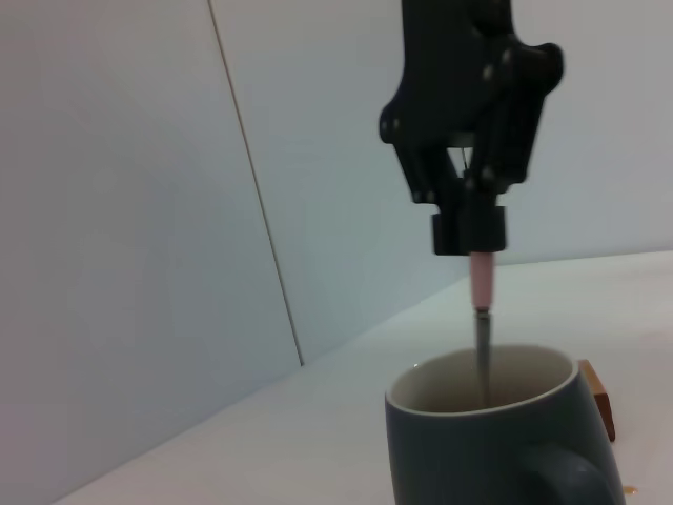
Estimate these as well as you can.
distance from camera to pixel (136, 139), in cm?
54.9
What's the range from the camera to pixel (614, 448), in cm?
35.2
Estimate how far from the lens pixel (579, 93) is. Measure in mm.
788
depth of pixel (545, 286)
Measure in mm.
743
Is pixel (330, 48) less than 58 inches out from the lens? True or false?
true
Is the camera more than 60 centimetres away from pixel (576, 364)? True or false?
false
